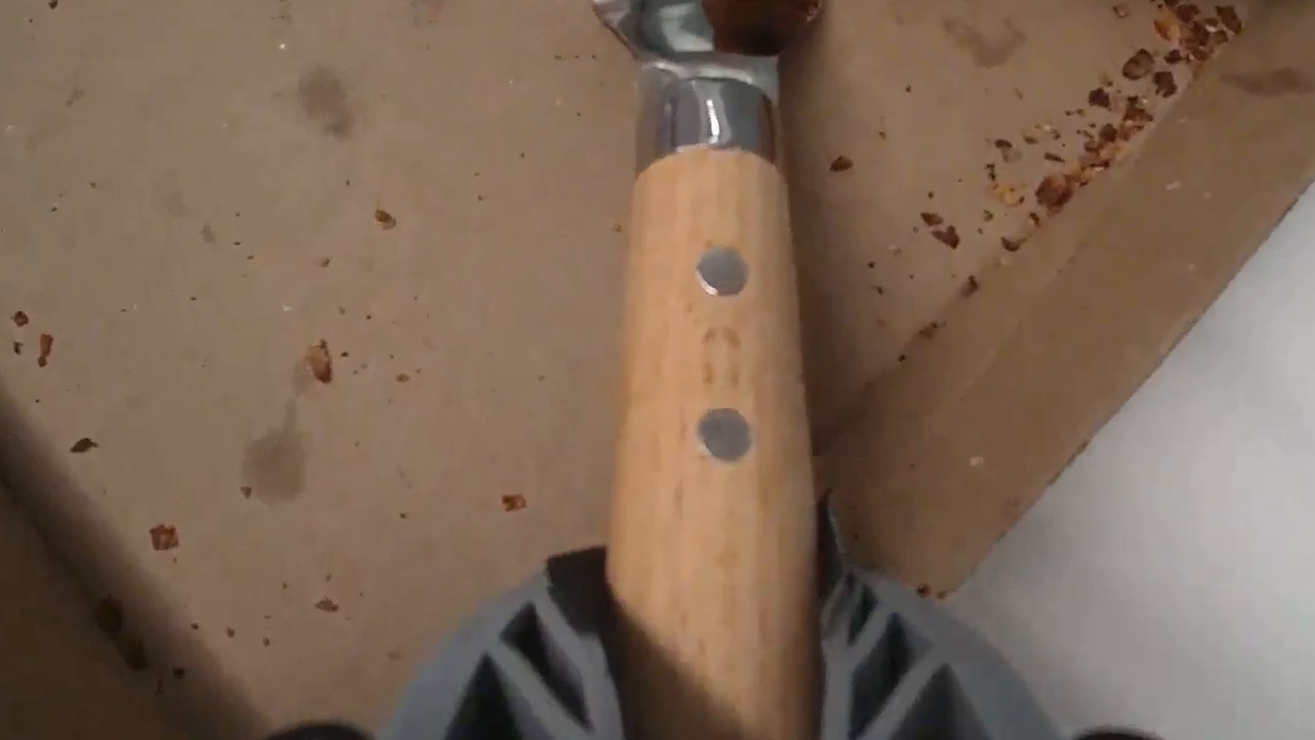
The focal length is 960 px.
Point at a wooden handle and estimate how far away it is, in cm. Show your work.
Pixel: (714, 523)
Opposite edges: (619, 624), (812, 617)
Apparent size = sqrt((812 - 619)^2 + (624 - 617)^2) = 193 px
Physical size ≈ 1.9 cm
Distance from the camera = focal length * physical size / apparent size = 960 * 1.9 / 193 = 9.5 cm
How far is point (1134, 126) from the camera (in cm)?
17.0
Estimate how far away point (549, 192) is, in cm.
16.1
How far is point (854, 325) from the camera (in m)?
0.157
